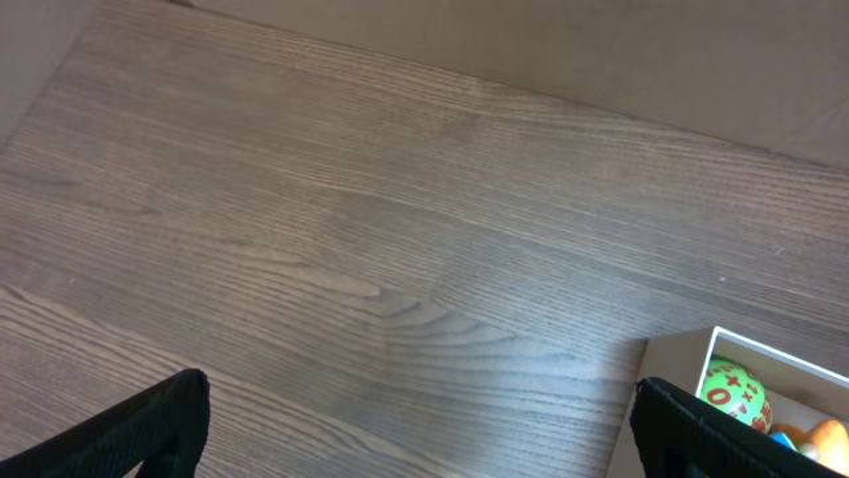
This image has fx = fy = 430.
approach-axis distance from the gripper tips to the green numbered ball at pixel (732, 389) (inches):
6.3
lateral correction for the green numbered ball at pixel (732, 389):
right
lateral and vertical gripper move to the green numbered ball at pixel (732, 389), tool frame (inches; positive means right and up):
[8.8, -6.3]
